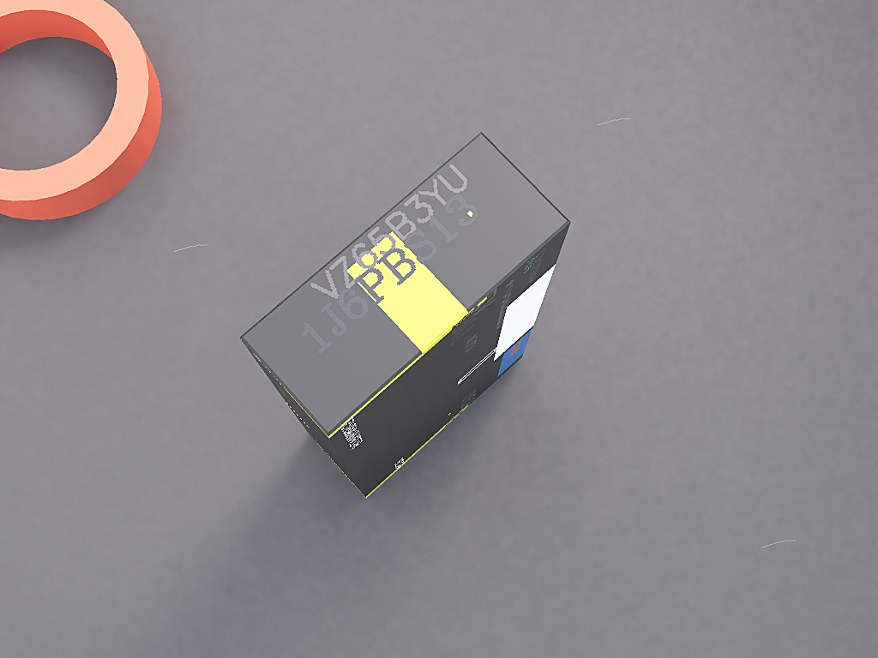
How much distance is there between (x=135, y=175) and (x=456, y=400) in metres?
0.185

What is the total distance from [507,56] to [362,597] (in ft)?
0.823

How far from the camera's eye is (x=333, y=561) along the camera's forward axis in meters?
0.459

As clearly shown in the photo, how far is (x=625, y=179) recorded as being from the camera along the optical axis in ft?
1.640

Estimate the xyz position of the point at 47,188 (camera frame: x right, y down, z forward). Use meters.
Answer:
(-0.166, -0.060, 0.472)

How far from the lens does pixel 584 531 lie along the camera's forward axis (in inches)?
18.20

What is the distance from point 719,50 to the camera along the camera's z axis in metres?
0.515

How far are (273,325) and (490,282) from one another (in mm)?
60

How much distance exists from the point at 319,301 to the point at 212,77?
24.4 cm

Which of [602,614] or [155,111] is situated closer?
[602,614]

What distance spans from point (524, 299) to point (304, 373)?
0.089 metres

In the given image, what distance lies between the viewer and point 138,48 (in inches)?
19.20

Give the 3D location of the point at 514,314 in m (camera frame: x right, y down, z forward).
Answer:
(0.025, -0.005, 0.367)

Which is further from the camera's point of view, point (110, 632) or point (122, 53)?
point (122, 53)

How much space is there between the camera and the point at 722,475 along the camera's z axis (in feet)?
1.536

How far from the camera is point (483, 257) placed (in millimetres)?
306

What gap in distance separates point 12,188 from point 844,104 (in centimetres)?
37.0

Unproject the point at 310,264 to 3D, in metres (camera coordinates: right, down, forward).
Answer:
(-0.056, -0.028, 0.489)

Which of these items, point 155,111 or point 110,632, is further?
point 155,111

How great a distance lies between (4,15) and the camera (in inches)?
19.35

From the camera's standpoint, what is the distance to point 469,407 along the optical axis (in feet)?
1.557
